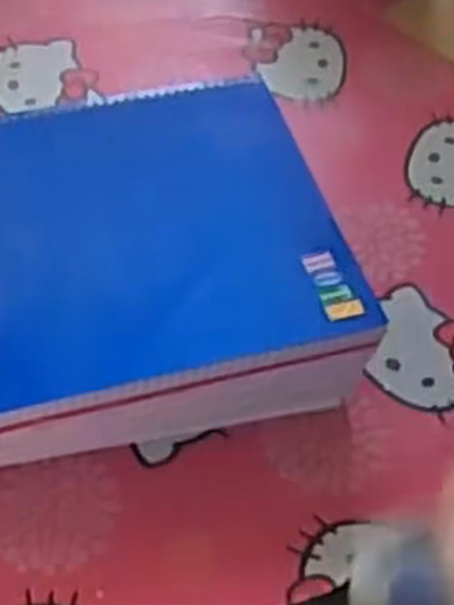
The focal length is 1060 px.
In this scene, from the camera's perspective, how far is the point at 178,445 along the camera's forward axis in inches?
21.91

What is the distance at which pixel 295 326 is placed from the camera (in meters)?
0.545

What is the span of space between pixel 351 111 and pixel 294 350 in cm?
24.6

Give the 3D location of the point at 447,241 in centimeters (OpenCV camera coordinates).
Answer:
(13.6, -3.8, 65.9)

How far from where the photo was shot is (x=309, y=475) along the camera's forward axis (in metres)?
0.550

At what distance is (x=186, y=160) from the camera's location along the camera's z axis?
0.606 meters

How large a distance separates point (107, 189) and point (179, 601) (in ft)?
0.743

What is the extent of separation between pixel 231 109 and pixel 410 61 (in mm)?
185

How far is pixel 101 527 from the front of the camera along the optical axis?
52.8cm

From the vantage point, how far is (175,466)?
55.0 centimetres

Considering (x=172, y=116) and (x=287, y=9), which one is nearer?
(x=172, y=116)

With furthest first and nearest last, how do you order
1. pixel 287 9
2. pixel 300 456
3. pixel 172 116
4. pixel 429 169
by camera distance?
pixel 287 9
pixel 429 169
pixel 172 116
pixel 300 456

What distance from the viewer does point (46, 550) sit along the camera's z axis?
51.8 centimetres

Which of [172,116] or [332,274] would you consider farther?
[172,116]

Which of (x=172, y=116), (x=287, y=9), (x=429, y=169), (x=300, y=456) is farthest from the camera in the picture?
(x=287, y=9)

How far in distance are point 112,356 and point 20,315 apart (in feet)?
0.172

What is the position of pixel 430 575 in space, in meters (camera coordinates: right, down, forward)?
(0.048, 0.065, 0.259)

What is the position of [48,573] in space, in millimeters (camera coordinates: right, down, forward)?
(-86, 130, 511)

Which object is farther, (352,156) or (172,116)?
(352,156)

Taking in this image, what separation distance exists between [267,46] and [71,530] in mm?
388

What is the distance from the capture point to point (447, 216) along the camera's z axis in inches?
26.44

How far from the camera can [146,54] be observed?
73.7 centimetres

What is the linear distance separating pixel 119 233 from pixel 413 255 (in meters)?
0.188
